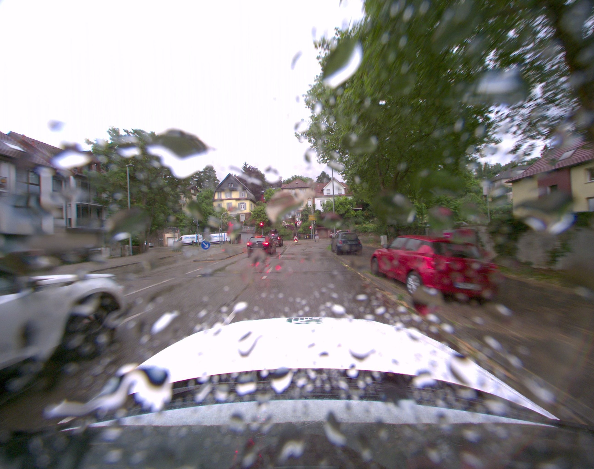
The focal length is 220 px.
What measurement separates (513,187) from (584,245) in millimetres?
31177

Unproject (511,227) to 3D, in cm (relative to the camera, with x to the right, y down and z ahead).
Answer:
(929, -26, 979)

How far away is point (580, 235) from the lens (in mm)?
7520

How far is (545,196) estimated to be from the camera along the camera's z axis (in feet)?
86.6

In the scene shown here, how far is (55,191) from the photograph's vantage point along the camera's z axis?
22.5m

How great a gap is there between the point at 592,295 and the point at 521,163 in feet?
25.5

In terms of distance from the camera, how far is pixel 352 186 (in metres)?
24.5

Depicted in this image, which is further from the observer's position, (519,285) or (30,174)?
(30,174)

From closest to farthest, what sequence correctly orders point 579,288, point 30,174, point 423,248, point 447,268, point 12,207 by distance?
point 447,268 < point 423,248 < point 579,288 < point 12,207 < point 30,174

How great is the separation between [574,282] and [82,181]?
37.8m

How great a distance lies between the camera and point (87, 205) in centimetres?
2454

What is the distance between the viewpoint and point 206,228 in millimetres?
53956

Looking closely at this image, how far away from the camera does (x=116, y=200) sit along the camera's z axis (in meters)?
24.9

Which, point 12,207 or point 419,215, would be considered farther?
point 419,215

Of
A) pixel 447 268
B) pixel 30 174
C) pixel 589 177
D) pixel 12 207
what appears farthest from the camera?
pixel 589 177

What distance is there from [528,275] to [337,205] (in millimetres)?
45422

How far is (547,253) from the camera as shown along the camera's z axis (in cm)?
848

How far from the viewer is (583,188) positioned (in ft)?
75.5

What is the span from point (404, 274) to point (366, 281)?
1952mm

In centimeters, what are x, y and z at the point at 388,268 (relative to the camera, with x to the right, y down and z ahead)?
(257, 103, 656)

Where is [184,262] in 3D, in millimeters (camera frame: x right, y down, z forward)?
(-7040, 1742, 13364)

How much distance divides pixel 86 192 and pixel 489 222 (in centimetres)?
3763

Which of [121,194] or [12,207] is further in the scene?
[121,194]
